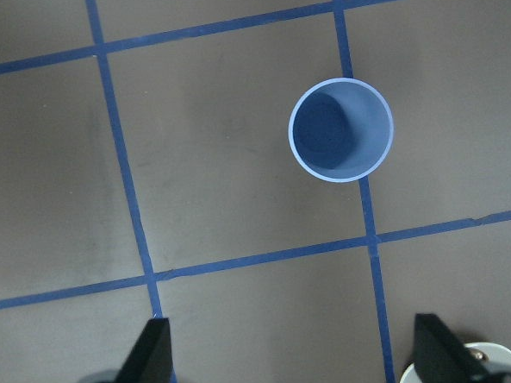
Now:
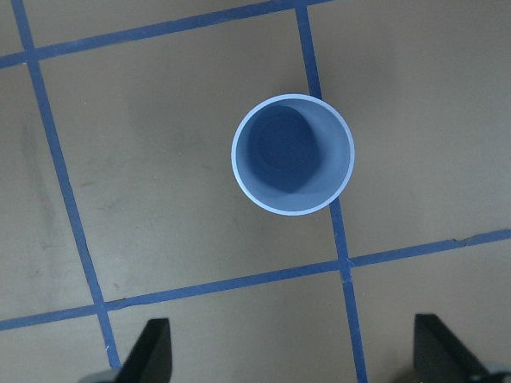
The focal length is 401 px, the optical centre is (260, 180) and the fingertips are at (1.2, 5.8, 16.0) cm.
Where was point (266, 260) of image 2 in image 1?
[301, 235]
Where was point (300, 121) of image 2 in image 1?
[337, 108]
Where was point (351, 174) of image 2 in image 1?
[389, 149]
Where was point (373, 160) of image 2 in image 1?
[399, 145]
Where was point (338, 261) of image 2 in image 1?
[366, 237]
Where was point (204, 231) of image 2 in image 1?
[247, 209]
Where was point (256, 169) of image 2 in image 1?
[299, 150]
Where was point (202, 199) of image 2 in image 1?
[246, 179]
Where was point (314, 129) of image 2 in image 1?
[349, 116]
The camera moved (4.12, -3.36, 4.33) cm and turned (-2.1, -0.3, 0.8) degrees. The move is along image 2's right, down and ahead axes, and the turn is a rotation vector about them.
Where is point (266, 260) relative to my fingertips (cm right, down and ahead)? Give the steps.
Match in image 1: (301, 235)
Lens distortion: small
With the camera's turn undone = (301, 235) rotated by (2.1, 0.3, -0.8) degrees = (304, 220)
Shift in y = 220 - 260 = -40 px
Pixels from centre = 220 - 180 = 40 px
Depth = (focal length * move down - pixels from centre * move ahead) / shift = (401 * (-3.36) - 40 * 4.33) / (-40) = (-1347.36 - 173.2) / (-40) = -1520.56 / (-40) = 38.0 cm
Right of the camera = (x - centre x) * depth / focal length = (266 - 260) * 38.0 / 401 = 0.6 cm
Down from the camera = (y - centre y) * depth / focal length = (260 - 180) * 38.0 / 401 = 7.6 cm
Offset = (right, down, depth) - fingertips = (0.6, 7.6, 38.0) - (1.2, 5.8, 16.0) = (-0.6, 1.8, 22.0) cm
If I closed now, would that point be between the fingertips? no
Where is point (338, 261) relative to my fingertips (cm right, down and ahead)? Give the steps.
Match in image 1: (366, 237)
Lens distortion: small
With the camera's turn undone = (366, 237) rotated by (2.1, 0.3, -0.8) degrees = (368, 221)
Shift in y = 221 - 261 = -40 px
Pixels from centre = 221 - 180 = 41 px
Depth = (focal length * move down - pixels from centre * move ahead) / shift = (401 * (-3.36) - 41 * 4.33) / (-40) = (-1347.36 - 177.53) / (-40) = -1524.89 / (-40) = 38.1 cm
Right of the camera = (x - centre x) * depth / focal length = (338 - 260) * 38.1 / 401 = 7.4 cm
Down from the camera = (y - centre y) * depth / focal length = (261 - 180) * 38.1 / 401 = 7.7 cm
Offset = (right, down, depth) - fingertips = (7.4, 7.7, 38.1) - (1.2, 5.8, 16.0) = (6.2, 1.9, 22.1) cm
If I closed now, would that point be between the fingertips? no
